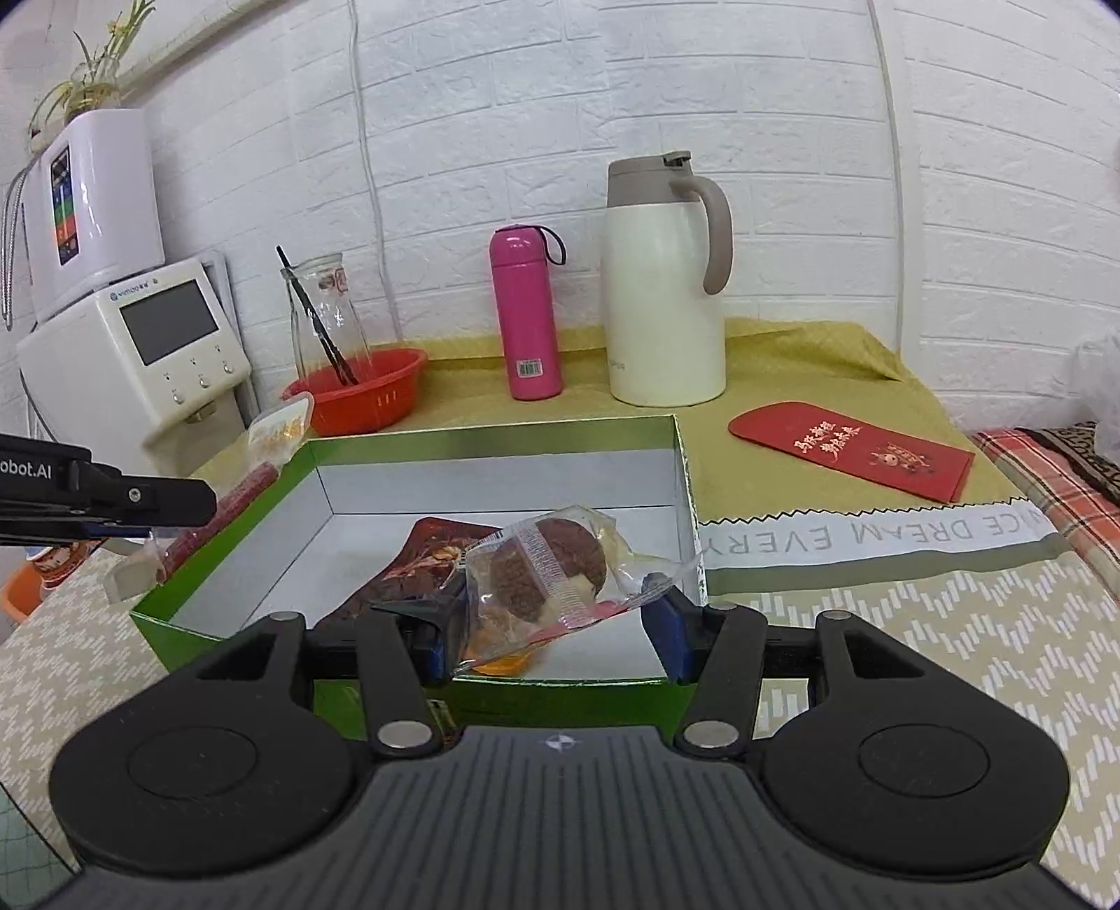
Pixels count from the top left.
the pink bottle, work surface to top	18.1 centimetres
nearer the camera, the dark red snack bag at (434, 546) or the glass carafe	The dark red snack bag
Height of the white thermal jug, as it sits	23.8 centimetres
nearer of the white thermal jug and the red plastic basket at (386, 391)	The white thermal jug
